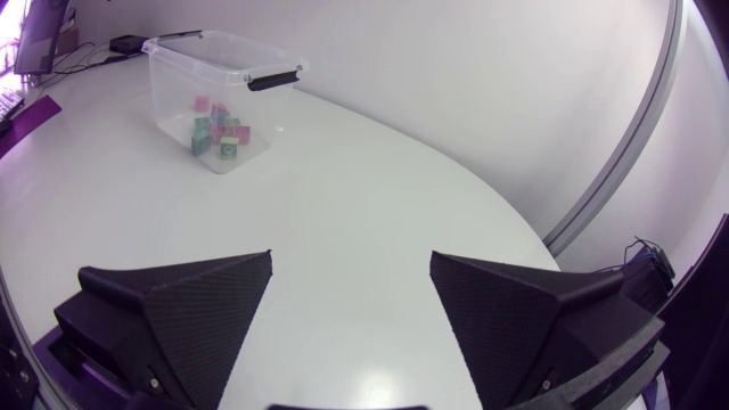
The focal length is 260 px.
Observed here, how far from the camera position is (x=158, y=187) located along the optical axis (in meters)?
0.310

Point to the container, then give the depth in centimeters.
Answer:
(171,63), 26.9 centimeters

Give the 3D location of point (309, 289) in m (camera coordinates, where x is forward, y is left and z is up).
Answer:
(0.289, 0.053, -0.116)

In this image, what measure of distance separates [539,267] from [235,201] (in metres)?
0.643

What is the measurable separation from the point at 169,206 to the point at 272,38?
628 millimetres

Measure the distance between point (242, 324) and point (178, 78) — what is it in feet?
1.262

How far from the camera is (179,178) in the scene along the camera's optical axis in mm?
338

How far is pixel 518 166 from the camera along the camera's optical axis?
0.706 metres

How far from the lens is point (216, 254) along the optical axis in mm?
277

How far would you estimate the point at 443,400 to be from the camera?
218 millimetres

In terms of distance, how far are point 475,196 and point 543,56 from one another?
0.454 m

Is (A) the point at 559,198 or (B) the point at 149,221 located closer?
(B) the point at 149,221

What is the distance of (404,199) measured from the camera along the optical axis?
492 mm

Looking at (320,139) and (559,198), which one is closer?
(320,139)

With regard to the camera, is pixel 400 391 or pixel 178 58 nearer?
pixel 400 391

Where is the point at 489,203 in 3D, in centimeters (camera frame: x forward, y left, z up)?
(61.3, -35.3, -3.0)

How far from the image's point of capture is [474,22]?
51.4cm

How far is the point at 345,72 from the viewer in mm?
695
